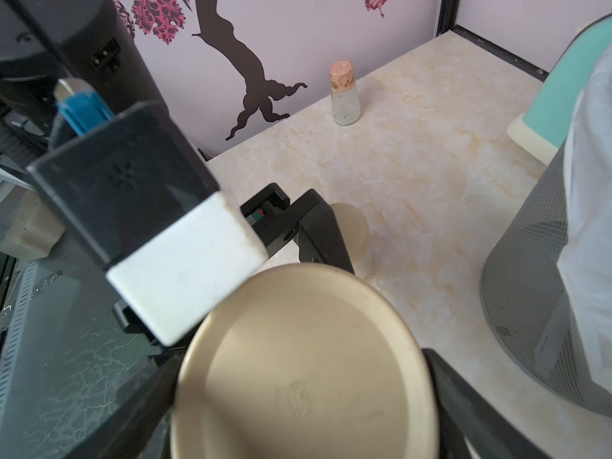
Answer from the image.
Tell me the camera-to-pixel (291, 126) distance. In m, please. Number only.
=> 0.630
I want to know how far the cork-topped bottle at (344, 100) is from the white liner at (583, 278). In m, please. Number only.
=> 0.491
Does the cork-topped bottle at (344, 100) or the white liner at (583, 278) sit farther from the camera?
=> cork-topped bottle
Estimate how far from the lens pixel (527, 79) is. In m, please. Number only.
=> 0.513
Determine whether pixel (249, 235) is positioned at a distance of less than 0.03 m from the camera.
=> No.
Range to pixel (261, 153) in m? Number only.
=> 0.615
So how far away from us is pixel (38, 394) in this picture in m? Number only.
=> 0.475
